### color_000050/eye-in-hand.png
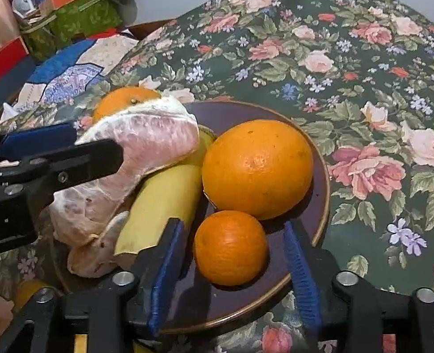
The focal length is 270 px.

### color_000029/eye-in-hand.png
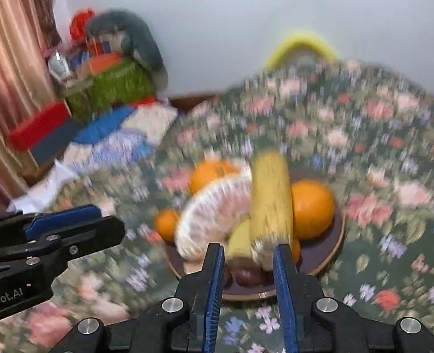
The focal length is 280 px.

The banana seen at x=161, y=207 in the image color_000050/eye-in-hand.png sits 143 mm from the camera.
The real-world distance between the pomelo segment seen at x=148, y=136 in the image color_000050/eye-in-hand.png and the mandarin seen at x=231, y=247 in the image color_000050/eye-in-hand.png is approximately 81 mm.
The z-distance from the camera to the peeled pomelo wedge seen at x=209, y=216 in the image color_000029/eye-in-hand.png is 266 mm.
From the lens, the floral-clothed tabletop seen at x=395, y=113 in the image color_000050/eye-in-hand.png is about 209 mm away.
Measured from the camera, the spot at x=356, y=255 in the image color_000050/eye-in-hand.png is 133 mm away.
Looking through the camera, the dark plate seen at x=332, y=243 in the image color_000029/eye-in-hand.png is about 234 mm away.
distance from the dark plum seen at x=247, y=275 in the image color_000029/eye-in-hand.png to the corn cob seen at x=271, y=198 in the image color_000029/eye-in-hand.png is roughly 73 mm
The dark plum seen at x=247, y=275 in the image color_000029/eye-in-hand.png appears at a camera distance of 234 mm.
